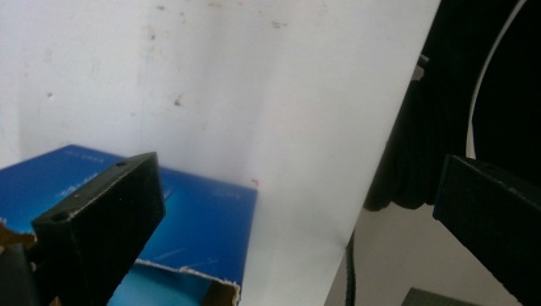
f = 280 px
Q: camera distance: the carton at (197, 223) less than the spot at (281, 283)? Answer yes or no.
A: yes
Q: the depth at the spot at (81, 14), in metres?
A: Roughly 0.299 metres from the viewpoint.
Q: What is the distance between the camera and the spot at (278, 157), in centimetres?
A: The camera is 34.3 centimetres from the spot at (278, 157).
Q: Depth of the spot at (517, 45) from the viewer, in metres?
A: Estimated at 0.339 metres.
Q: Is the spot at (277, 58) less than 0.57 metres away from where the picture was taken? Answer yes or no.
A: yes
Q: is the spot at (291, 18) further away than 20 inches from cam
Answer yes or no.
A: no
